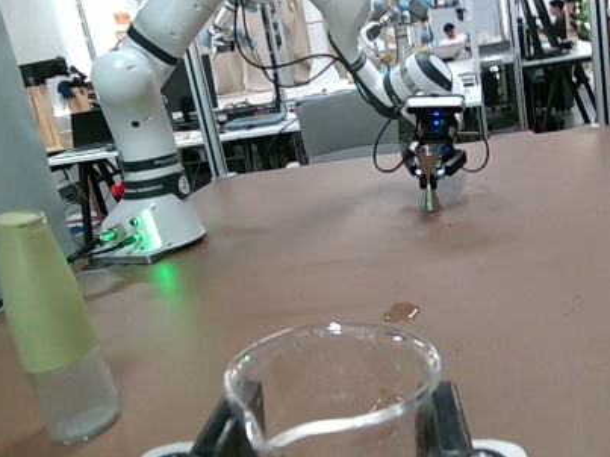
Suppose each object is pasted where the other one was. Is the bottle @ (47,312) now to the right or left of the cup?
Right
To carry something from the cup over to the bottle @ (47,312), which direction in the camera image does the arm travel, right or left?
Left
If a lamp at the camera lit two equally pale objects, which would get less light, the cup or the bottle @ (47,312)?
The bottle
